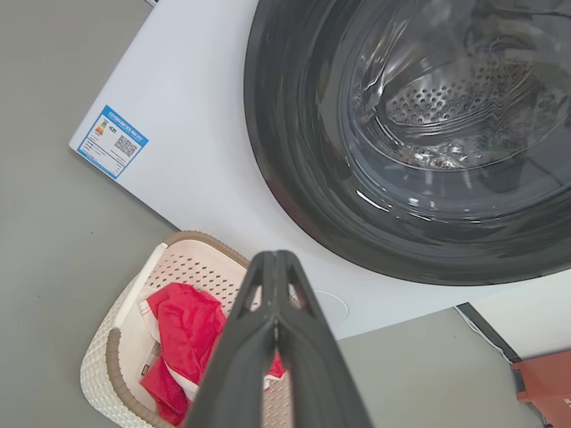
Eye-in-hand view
Query: Pretend the robot grabs the white washing machine seen at (466,129) and brings it to the red garment seen at (186,309). Does the gripper carry it left or right in the frame?
Result: left
Query: To bring the blue-edged printed label to the white washing machine seen at (466,129), should the robot move it toward the left or the right side of the image?
Result: right
Query: With the gripper fingers opening to 10 centimeters, is the blue-edged printed label too wide to fit between them? True or false?
Result: false
Query: To head to the red garment seen at (186,309), should the white washing machine seen at (466,129) move down or up in the image?
Result: down
Query: Quick one: in the image, is the white washing machine seen at (466,129) right of the laundry basket seen at (192,260) or left of it?
Result: right
Query: To reach the blue-edged printed label, which vertical direction in the picture must the red garment seen at (186,309) travel?
Result: up
Query: To get the laundry basket seen at (192,260) onto the white washing machine seen at (466,129), is the required image direction down or up?
Result: up
